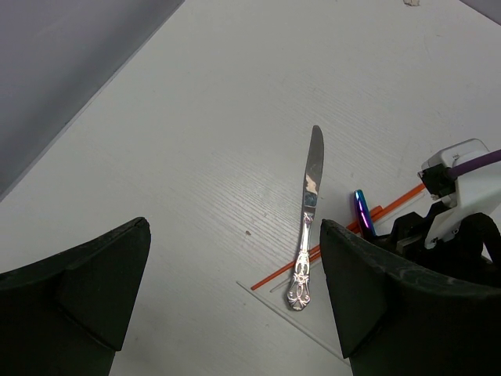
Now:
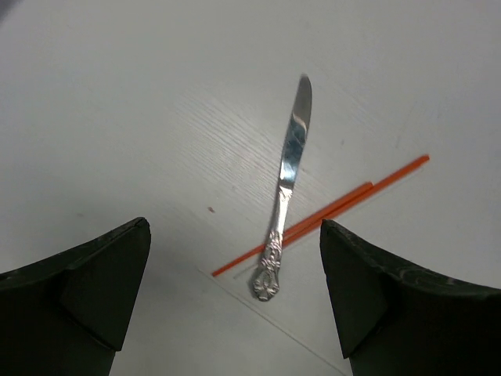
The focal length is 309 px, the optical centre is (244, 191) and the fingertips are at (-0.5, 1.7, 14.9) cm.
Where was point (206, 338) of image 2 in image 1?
[247, 347]
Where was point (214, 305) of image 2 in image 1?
[253, 317]
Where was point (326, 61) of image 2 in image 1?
[332, 115]
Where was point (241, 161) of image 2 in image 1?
[270, 193]
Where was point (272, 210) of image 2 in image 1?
[299, 232]
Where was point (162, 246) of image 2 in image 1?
[208, 265]
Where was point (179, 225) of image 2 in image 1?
[222, 247]
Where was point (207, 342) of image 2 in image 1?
[248, 352]
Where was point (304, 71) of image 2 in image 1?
[316, 124]
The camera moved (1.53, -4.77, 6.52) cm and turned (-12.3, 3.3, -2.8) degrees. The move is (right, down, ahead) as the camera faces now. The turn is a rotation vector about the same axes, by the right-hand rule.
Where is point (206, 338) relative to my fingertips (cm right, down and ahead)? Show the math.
In image 1: (247, 347)
Lens distortion: small
Without the rotation = (247, 347) rotated by (12.3, -3.3, 2.8) degrees = (224, 271)
Shift in y = 271 - 338 = -67 px
Pixels from centre = 271 - 191 = 80 px
Depth = (focal length * move down - pixels from centre * move ahead) / shift = (309 * (-4.77) - 80 * 6.52) / (-67) = (-1473.93 - 521.6) / (-67) = -1995.53 / (-67) = 29.8 cm
Right of the camera: about -3.7 cm
Down from the camera: about 14.3 cm
Offset = (right, down, depth) - fingertips = (-3.7, 14.3, 29.8) - (-0.5, 1.7, 14.9) = (-3.2, 12.6, 14.9) cm
Between the fingers? no
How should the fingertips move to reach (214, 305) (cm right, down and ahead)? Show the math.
In image 1: (253, 317)
Lens distortion: small
Without the rotation = (253, 317) rotated by (12.3, -3.3, 2.8) degrees = (231, 245)
Shift in y = 245 - 305 = -60 px
Pixels from centre = 245 - 191 = 54 px
Depth = (focal length * move down - pixels from centre * move ahead) / shift = (309 * (-4.77) - 54 * 6.52) / (-60) = (-1473.93 - 352.08) / (-60) = -1826.01 / (-60) = 30.4 cm
Right of the camera = (x - centre x) * depth / focal length = (214 - 244) * 30.4 / 309 = -3.0 cm
Down from the camera = (y - centre y) * depth / focal length = (305 - 191) * 30.4 / 309 = 11.2 cm
Offset = (right, down, depth) - fingertips = (-3.0, 11.2, 30.4) - (-0.5, 1.7, 14.9) = (-2.5, 9.5, 15.5) cm
Between the fingers? no
